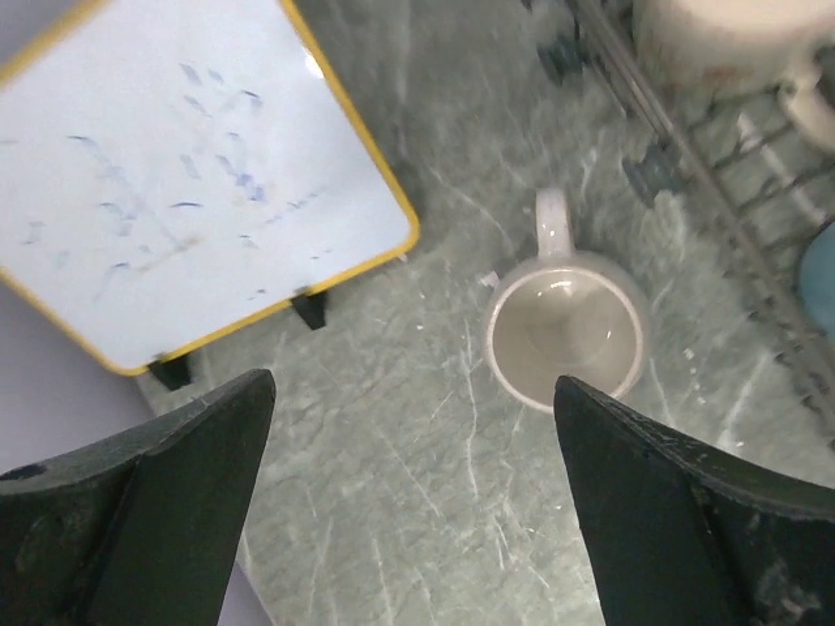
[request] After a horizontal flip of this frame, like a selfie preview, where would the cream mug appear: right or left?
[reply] Left.
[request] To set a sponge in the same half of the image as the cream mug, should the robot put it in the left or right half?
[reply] Right.
